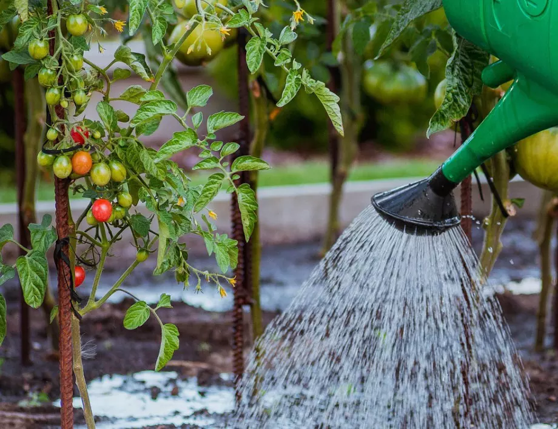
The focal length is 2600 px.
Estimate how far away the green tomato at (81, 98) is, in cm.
340.9
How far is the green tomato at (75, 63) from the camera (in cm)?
341.8
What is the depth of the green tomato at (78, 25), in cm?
340.2
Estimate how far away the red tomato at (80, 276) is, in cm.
352.5
